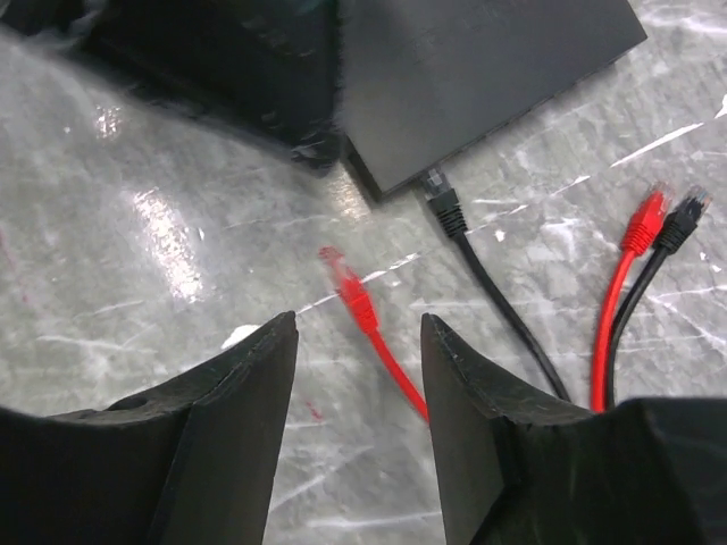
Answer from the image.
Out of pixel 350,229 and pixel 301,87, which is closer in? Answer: Pixel 301,87.
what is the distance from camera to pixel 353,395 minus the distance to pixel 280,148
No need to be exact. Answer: 102 mm.
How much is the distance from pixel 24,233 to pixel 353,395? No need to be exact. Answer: 173 mm.
